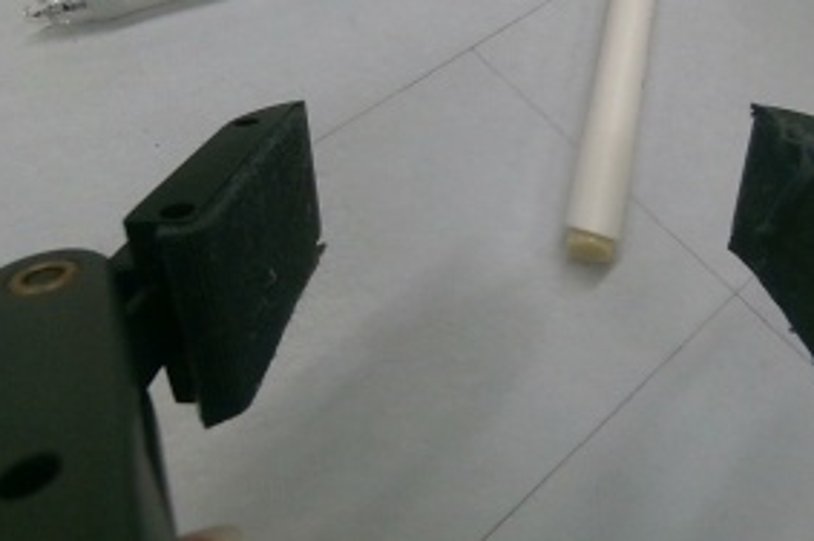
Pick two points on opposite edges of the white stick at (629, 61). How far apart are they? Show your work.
Real size ≈ 1.2 cm
Endpoints: (600, 56), (645, 64)
Size in the image = √((645 - 600)² + (64 - 56)²) = 46 px
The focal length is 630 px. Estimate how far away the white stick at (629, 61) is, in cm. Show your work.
Depth = focal length × real size / size in the image = 630 × 1.2 / 46 = 16.4 cm
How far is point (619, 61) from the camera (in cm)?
16.5
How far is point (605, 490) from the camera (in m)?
0.12
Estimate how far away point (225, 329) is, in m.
0.07
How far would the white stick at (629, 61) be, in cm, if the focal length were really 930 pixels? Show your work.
Depth = focal length × real size / size in the image = 930 × 1.2 / 46 = 24.3 cm
